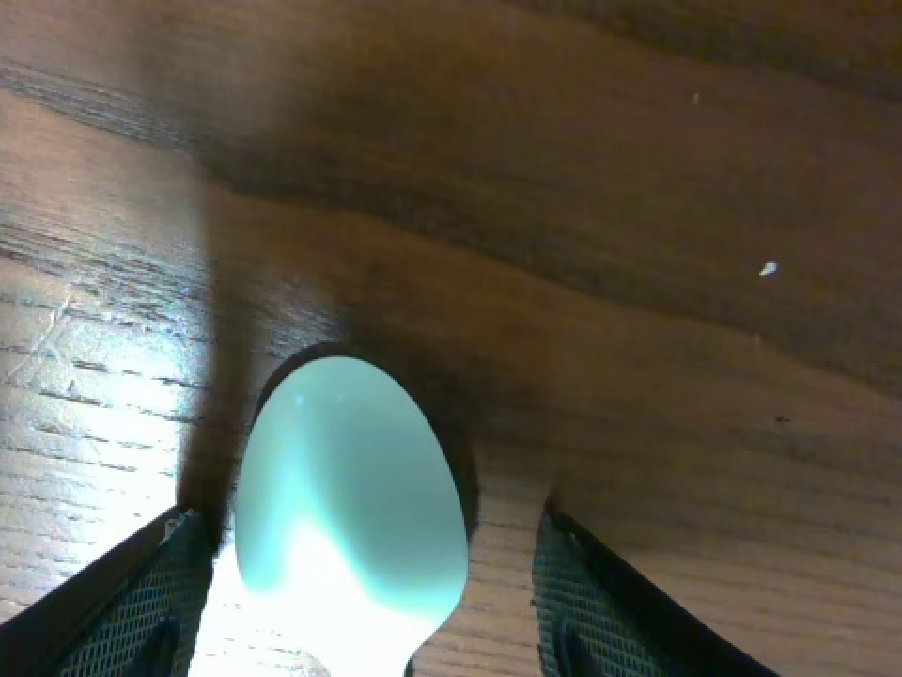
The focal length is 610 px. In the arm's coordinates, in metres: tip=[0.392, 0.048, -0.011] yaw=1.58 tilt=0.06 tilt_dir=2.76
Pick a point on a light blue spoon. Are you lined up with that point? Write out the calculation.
Light blue spoon: at (350, 518)
Spot straight below the gripper: (361, 559)
Offset right in the image: about -0.002 m
Offset up in the image: about 0.014 m
Image right, in the arm's axes = (cos(yaw), sin(yaw)) = (cos(1.58), sin(1.58)) = (-0.009, 1.000)
Image up, in the arm's axes = (-sin(yaw), cos(yaw)) = (-1.000, -0.009)
Move = offset right * image right + offset up * image up = -0.002 * (-0.009, 1.000) + 0.014 * (-1.000, -0.009) = (-0.014, -0.002) m
New position = tip + move = (0.392, 0.048) + (-0.014, -0.002) = (0.378, 0.046) m
Length of the move = sqrt((-0.014)^2 + (-0.002)^2) = 0.014 m
Lined up (within 0.02 m)? 0.014 < 0.02, so yes
